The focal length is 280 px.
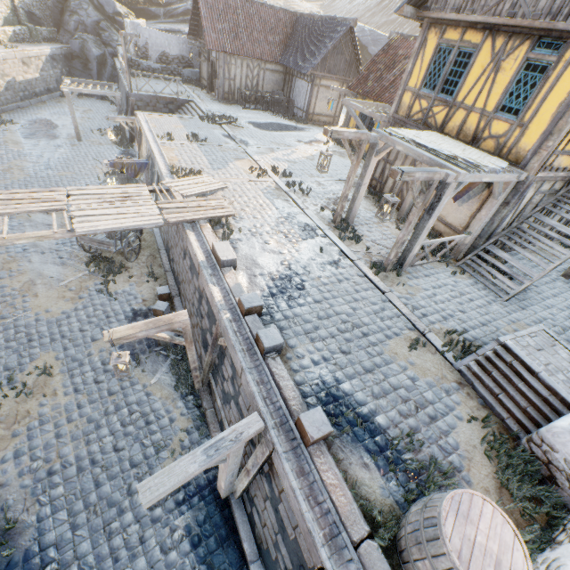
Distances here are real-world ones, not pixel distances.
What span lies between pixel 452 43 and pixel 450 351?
970 centimetres

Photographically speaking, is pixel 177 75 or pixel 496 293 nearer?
pixel 496 293

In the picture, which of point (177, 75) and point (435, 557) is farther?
point (177, 75)

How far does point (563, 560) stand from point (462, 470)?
1.32 m

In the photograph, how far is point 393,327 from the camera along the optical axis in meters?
6.74

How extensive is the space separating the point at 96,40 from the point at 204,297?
3356 cm

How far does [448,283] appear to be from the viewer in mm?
8586

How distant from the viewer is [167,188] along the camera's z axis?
9.47 metres

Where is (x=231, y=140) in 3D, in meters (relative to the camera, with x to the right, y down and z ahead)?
(-2.85, -7.66, 15.09)

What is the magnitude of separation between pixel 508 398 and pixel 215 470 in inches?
255

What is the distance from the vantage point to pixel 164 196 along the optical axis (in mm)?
11562

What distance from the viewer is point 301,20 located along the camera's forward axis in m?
21.6

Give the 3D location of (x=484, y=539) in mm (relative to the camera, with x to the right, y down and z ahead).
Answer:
(2101, 2684, 3008)

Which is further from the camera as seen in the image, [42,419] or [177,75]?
[177,75]

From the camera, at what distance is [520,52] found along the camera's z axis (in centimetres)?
767

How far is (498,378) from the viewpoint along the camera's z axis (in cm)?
567

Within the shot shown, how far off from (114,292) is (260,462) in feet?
26.8

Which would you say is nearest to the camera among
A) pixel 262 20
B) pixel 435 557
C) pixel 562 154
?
pixel 435 557

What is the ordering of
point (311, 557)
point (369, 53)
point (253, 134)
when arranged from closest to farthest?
point (311, 557) < point (253, 134) < point (369, 53)

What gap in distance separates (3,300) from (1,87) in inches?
845

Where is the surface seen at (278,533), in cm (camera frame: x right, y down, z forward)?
(-11, 424, 486)

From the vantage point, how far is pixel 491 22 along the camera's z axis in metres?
7.88

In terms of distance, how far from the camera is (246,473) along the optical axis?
557cm
